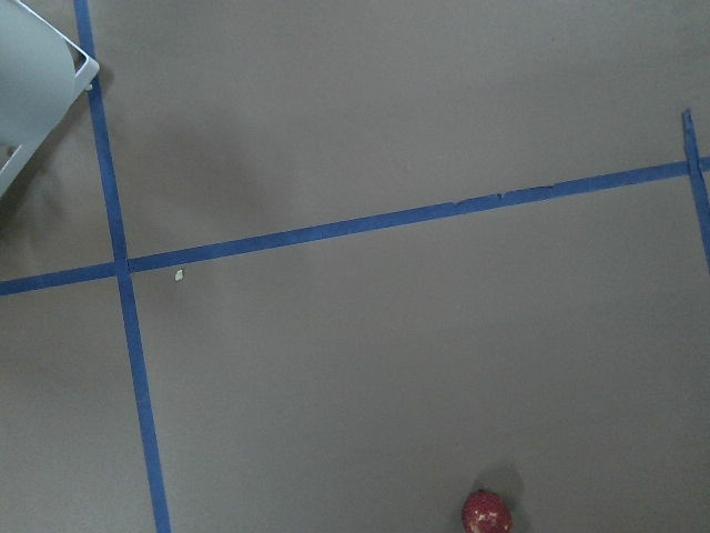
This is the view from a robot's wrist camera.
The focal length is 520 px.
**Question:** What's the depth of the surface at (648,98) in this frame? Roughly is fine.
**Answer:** 35cm

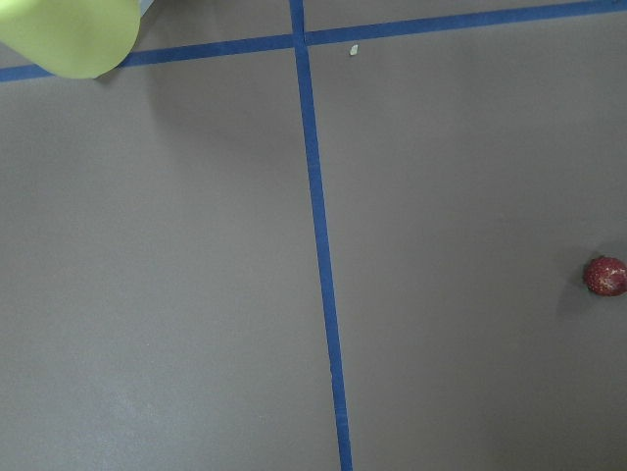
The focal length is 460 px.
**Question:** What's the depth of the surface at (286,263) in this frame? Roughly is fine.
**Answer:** 36cm

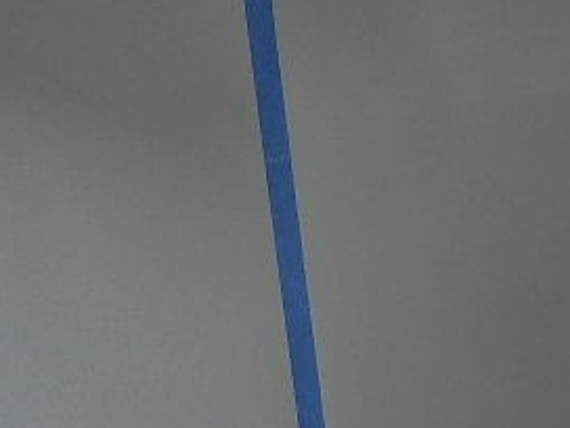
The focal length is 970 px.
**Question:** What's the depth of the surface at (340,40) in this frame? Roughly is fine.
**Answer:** 36cm

